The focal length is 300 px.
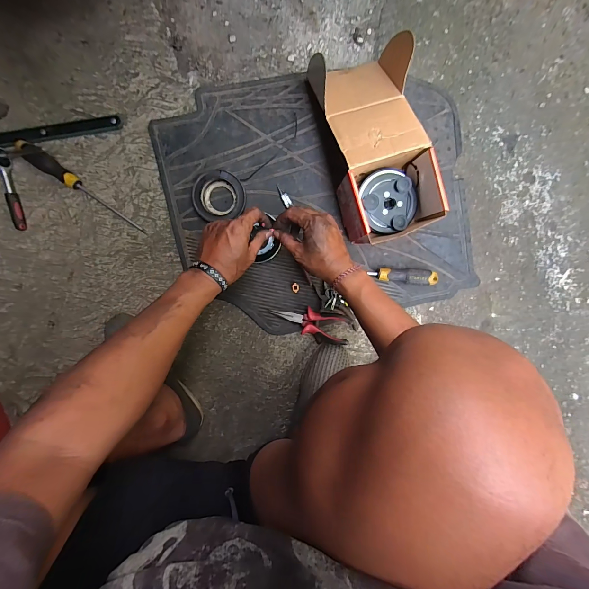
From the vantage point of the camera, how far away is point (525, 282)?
0.623 metres

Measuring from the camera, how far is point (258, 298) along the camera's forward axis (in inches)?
23.56

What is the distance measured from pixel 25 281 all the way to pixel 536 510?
798 mm

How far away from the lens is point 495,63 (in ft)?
1.840

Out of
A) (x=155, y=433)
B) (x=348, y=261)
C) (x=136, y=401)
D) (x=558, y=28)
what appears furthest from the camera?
(x=558, y=28)

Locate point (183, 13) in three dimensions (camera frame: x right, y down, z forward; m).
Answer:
(-0.201, -0.510, 0.552)

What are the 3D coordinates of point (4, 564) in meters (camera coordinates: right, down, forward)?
(-0.171, 0.159, 0.179)

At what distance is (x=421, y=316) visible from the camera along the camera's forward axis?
24.85 inches

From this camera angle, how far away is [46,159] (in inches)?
21.30

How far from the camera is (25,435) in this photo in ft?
0.821

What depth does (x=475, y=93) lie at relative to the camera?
22.32 inches

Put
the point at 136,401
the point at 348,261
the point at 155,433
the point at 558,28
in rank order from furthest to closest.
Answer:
1. the point at 558,28
2. the point at 155,433
3. the point at 348,261
4. the point at 136,401

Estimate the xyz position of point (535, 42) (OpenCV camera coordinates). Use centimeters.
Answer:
(44.3, -46.2, 55.9)

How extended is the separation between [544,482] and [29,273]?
79.3 centimetres

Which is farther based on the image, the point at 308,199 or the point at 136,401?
the point at 308,199

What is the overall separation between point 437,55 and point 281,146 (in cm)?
32.5

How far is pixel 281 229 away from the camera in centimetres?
47.1

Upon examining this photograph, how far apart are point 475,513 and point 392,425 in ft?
0.165

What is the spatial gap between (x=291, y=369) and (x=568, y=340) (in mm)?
593

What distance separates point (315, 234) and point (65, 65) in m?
0.557

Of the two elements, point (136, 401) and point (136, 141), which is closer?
point (136, 401)

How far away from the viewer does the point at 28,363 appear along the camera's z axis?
61.5 centimetres
